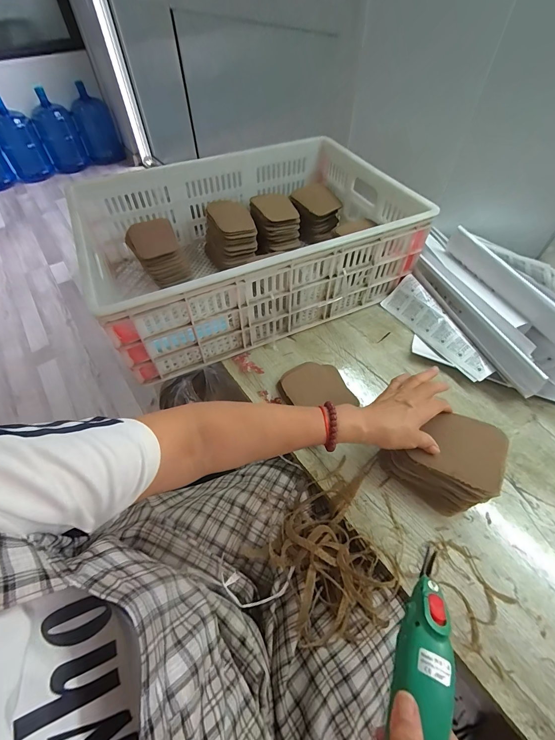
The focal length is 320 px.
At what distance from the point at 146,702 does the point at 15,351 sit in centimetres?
192.7

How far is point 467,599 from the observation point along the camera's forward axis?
389 millimetres

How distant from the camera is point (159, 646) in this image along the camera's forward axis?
0.185m

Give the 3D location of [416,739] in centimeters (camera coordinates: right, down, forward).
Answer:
(9.8, 26.0, 22.9)

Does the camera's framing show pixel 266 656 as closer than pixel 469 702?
Yes

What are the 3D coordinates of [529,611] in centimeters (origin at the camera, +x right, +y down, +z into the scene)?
(29.6, 28.3, 38.1)

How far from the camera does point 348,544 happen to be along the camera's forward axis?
42.4 cm

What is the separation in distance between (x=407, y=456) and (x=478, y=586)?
0.167 m

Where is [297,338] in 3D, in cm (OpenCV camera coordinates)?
(4.0, -6.4, 64.8)

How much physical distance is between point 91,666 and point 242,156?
873 millimetres

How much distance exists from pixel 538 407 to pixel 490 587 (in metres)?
0.315

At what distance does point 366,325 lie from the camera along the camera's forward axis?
2.206ft

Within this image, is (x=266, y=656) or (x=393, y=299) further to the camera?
(x=393, y=299)

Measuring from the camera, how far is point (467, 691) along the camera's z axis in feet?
2.382

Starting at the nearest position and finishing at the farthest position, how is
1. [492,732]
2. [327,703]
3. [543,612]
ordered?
[327,703] → [543,612] → [492,732]

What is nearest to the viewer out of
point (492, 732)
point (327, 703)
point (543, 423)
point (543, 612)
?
point (327, 703)

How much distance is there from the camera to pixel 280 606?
1.372 feet

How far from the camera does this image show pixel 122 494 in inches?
9.91

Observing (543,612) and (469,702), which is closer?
(543,612)

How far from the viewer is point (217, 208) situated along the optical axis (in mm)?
799

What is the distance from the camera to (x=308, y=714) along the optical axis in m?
0.339

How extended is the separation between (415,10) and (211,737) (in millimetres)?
1160
